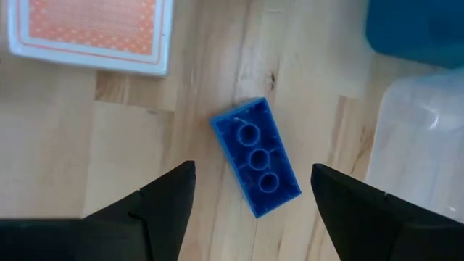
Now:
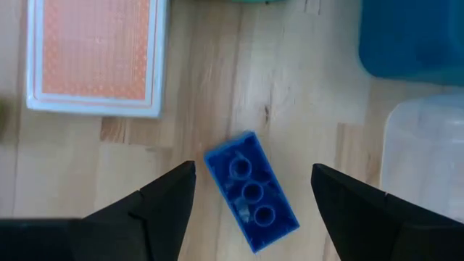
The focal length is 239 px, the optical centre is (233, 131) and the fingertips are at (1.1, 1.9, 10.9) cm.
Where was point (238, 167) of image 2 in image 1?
[245, 133]
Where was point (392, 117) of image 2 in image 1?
[388, 95]
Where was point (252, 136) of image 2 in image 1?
[263, 102]
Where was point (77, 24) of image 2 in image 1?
out of view
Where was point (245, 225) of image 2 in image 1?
[249, 191]
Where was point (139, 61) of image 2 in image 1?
[146, 10]
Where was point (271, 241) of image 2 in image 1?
[273, 207]
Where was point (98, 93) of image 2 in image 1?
[96, 43]
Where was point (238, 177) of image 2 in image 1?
[245, 144]
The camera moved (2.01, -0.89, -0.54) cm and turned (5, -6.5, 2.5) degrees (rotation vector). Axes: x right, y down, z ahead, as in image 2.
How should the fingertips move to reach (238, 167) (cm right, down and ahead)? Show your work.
Same point in image 1: (245, 133)
Lens distortion: small
With the camera's turn undone = (245, 133) rotated by (-5, 6.5, -2.5) degrees = (273, 153)
Parallax in x = 273 - 238 = 35 px
Pixels from centre = 273 - 233 = 40 px
Depth = (focal length × move right - pixels from centre × move ahead) / parallax = (239 × 2.01 - 40 × (-0.54)) / 35 = (480.39 - (-21.6)) / 35 = 501.99 / 35 = 14.3 cm
Right of the camera = (x - centre x) × depth / focal length = (238 - 233) × 14.3 / 239 = 0.3 cm
Down from the camera = (y - centre y) × depth / focal length = (167 - 131) × 14.3 / 239 = 2.2 cm
Offset = (right, down, depth) - fingertips = (0.3, 2.2, 14.3) - (1.1, 1.9, 10.9) = (-0.8, 0.3, 3.4) cm
If I closed now, would that point be between the fingertips? no
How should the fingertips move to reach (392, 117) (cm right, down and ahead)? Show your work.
Same point in image 1: (388, 95)
Lens distortion: small
With the camera's turn undone = (388, 95) rotated by (-5, 6.5, -2.5) degrees = (426, 106)
Parallax in x = 426 - 392 = 34 px
Pixels from centre = 426 - 233 = 193 px
Depth = (focal length × move right - pixels from centre × move ahead) / parallax = (239 × 2.01 - 193 × (-0.54)) / 34 = (480.39 - (-104.22)) / 34 = 584.61 / 34 = 17.2 cm
Right of the camera ≈ 11.6 cm
Down from the camera ≈ -1.0 cm
Offset = (right, down, depth) - fingertips = (11.6, -1.0, 17.2) - (1.1, 1.9, 10.9) = (10.5, -2.9, 6.3) cm
If I closed now, would that point be between the fingertips? no
